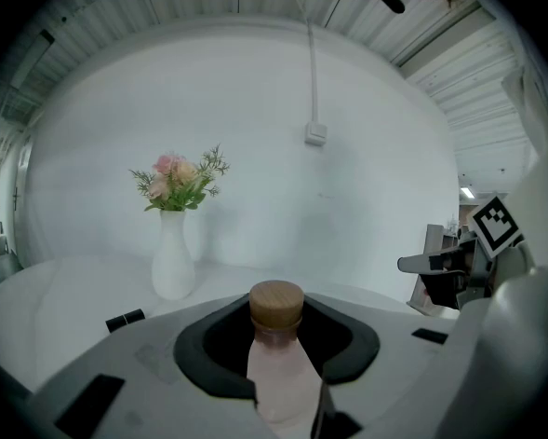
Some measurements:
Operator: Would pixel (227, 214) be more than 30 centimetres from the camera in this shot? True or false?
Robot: True.
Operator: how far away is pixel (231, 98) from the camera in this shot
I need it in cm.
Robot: 49.4 centimetres.
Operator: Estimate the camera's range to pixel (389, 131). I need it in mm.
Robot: 632 millimetres.
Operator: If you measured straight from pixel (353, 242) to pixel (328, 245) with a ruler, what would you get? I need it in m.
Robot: 0.134 metres.
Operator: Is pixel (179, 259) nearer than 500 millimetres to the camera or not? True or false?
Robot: True.
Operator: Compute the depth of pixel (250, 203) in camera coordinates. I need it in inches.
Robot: 20.9 inches.
